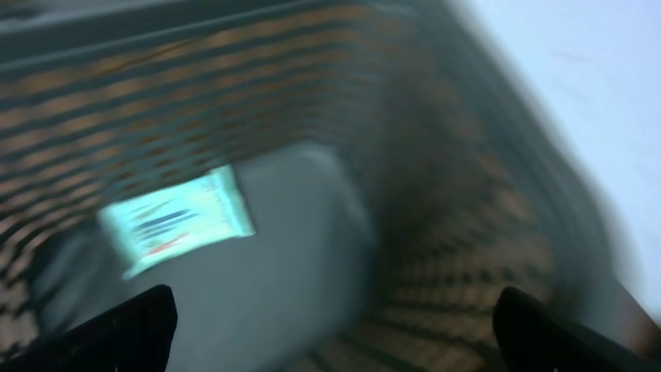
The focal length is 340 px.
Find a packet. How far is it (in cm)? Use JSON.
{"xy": [187, 216], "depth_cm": 35.9}
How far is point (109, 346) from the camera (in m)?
0.07
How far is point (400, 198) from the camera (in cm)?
37.1
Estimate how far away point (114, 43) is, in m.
0.20
